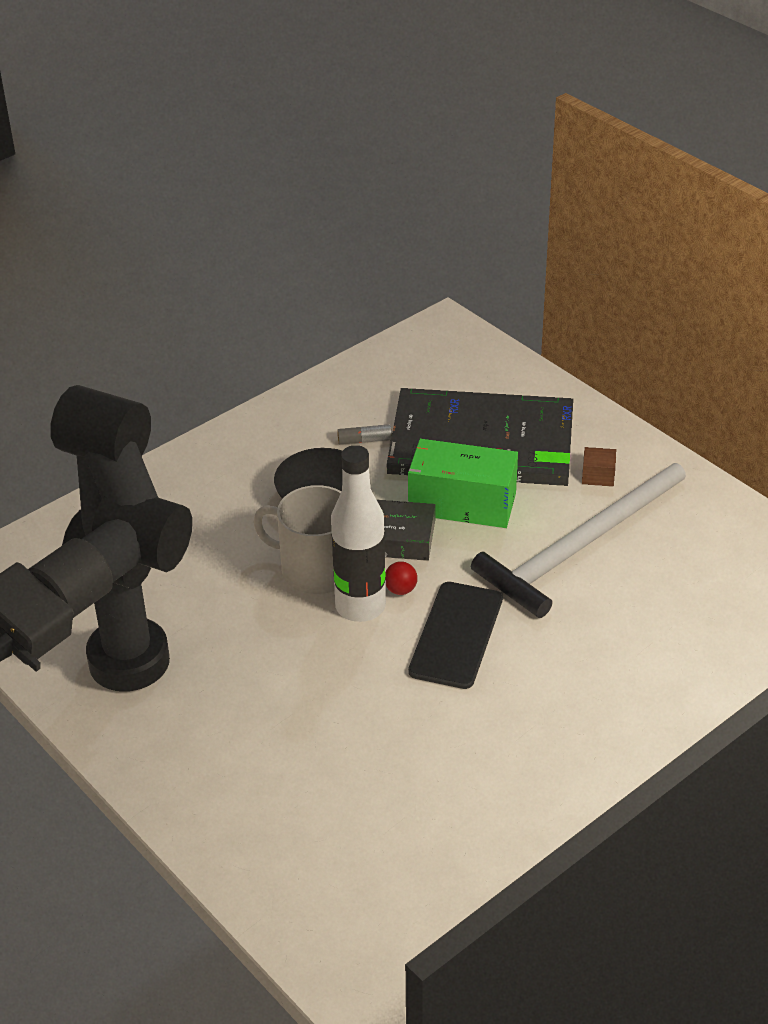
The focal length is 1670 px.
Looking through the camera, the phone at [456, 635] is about 1.93 metres away.
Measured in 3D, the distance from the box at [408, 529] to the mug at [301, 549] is 0.15 metres.
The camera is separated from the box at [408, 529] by 2.04 metres.
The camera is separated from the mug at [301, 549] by 1.95 metres.
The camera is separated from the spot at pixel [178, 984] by 2.59 metres.
